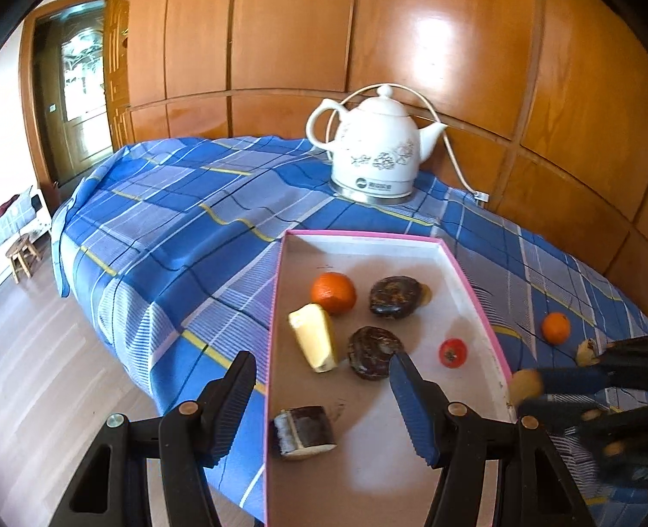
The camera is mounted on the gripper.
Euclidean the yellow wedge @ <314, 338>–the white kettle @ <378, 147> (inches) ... 12.1
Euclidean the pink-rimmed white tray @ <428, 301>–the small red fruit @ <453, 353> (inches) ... 2.6
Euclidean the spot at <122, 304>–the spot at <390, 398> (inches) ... 11.0
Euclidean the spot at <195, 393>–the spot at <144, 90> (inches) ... 50.0
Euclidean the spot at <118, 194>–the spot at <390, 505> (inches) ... 26.5
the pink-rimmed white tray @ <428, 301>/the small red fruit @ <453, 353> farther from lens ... pink-rimmed white tray
